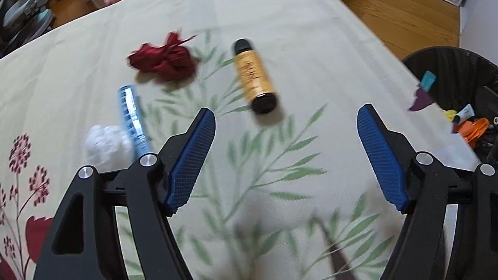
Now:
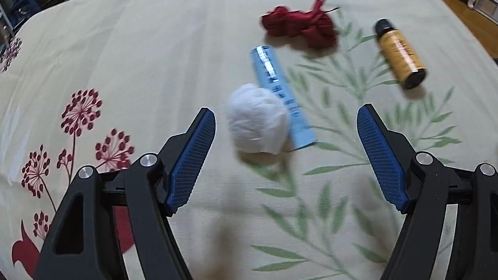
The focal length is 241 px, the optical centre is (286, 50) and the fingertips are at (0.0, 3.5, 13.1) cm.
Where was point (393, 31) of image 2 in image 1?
[245, 53]
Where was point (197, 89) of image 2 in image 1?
[84, 129]
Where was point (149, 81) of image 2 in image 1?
[57, 124]
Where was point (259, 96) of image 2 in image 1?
[100, 135]
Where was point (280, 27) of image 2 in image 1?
[140, 66]
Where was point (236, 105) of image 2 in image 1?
[86, 144]
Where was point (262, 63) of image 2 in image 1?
[122, 102]
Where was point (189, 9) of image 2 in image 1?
[88, 53]
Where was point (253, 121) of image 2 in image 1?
[96, 157]
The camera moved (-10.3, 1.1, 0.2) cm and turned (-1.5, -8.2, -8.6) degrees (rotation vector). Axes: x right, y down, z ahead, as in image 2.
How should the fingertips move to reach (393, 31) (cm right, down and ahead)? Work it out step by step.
In image 1: (245, 53)
Lens distortion: too large to triangulate
Depth ≈ 20.1 cm
Right of the camera ≈ 9.7 cm
Down from the camera ≈ -1.7 cm
Offset = (right, down, depth) − fingertips = (9.7, -1.7, 20.1) − (0.0, 3.5, 13.1) = (9.7, -5.2, 7.0) cm
Would the fingertips close on that exact spot? no
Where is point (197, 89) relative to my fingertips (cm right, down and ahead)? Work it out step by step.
In image 1: (84, 129)
Lens distortion: too large to triangulate
Depth ≈ 18.3 cm
Right of the camera ≈ -7.2 cm
Down from the camera ≈ 3.1 cm
Offset = (right, down, depth) − fingertips = (-7.2, 3.1, 18.3) − (0.0, 3.5, 13.1) = (-7.2, -0.4, 5.2) cm
Would the fingertips close on that exact spot? no
